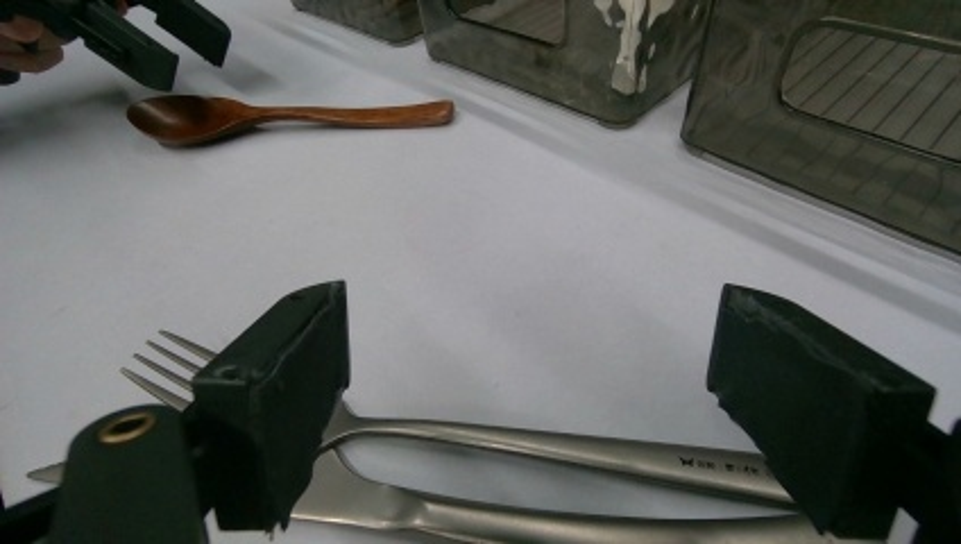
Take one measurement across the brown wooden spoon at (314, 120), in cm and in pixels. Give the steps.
Actual size ~ 17.9 cm
Edges: (128, 120), (449, 120)
Size in the image = 449 - 128 = 321 px
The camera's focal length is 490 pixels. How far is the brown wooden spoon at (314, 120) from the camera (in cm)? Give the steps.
Distance from the camera = focal length * actual size / size in the image = 490 * 17.9 / 321 = 27.3 cm
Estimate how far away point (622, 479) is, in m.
0.129
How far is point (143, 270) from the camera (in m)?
0.209
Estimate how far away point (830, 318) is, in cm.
15.2
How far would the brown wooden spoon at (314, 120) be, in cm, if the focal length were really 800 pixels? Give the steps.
Distance from the camera = focal length * actual size / size in the image = 800 * 17.9 / 321 = 44.6 cm
